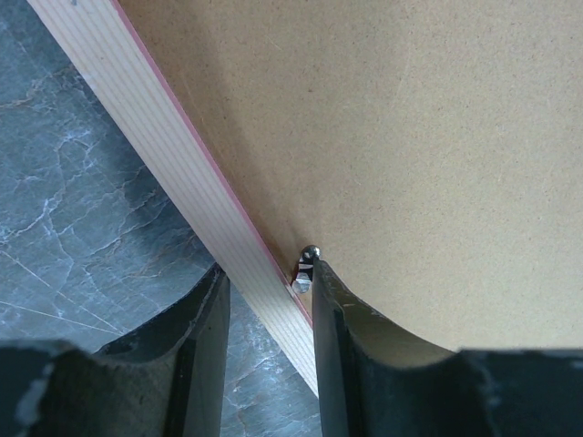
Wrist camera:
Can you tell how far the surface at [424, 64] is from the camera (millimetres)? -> 133 millimetres.
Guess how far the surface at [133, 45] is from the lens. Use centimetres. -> 10.1 centimetres.
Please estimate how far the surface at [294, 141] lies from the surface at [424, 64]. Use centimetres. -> 5.0 centimetres.
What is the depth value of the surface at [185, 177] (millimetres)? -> 124 millimetres.
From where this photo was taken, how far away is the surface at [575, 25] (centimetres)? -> 13.8 centimetres.
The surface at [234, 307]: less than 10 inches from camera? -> Yes.
